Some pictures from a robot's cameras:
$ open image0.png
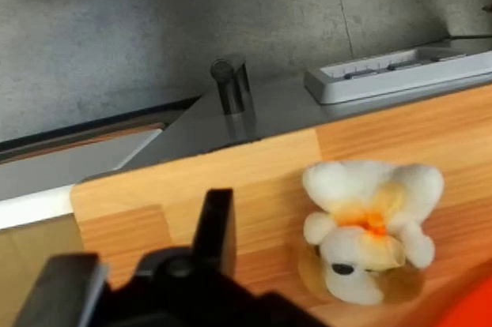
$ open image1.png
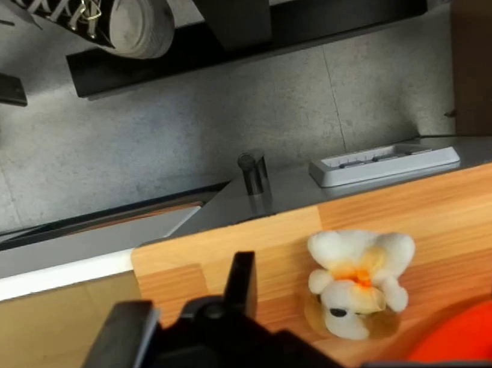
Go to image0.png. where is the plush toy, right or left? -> right
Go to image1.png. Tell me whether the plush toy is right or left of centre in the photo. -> right
